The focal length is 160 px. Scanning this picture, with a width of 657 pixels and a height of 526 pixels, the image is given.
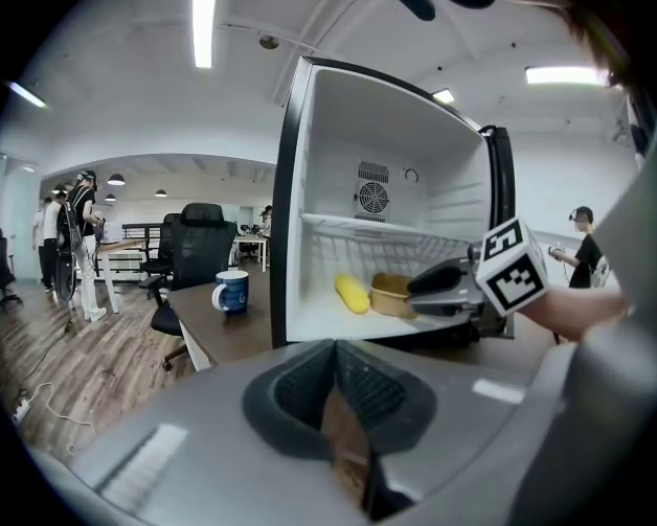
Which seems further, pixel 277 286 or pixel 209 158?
pixel 209 158

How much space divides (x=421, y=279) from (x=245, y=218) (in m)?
4.86

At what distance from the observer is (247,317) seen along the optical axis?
1.095 ft

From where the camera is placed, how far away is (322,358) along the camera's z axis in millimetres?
92

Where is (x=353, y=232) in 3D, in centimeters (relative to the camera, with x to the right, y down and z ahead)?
(6.5, -8.1, 41.2)

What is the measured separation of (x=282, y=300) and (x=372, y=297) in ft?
0.58

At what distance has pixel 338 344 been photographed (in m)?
0.10

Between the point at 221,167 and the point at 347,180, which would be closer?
the point at 347,180

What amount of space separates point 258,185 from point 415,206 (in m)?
4.60

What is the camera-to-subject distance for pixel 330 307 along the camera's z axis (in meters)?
0.31

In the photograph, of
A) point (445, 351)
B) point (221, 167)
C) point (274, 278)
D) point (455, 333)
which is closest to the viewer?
point (274, 278)

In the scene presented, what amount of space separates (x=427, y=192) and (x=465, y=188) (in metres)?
0.14

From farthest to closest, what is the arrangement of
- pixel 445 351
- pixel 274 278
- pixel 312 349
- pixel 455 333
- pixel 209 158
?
pixel 209 158, pixel 455 333, pixel 445 351, pixel 274 278, pixel 312 349

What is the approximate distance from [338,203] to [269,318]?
329mm

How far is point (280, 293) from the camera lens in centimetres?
19.6

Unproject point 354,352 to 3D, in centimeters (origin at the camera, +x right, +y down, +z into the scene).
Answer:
(1.5, 5.5, 8.7)

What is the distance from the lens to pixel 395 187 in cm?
40.3

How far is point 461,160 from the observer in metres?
0.27

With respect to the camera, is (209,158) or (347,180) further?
(209,158)

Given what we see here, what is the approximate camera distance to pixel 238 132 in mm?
2018

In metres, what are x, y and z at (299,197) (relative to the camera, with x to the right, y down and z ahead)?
(-0.036, -0.083, 0.188)

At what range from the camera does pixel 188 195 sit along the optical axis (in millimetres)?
3083

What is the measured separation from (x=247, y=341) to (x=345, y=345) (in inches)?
9.71
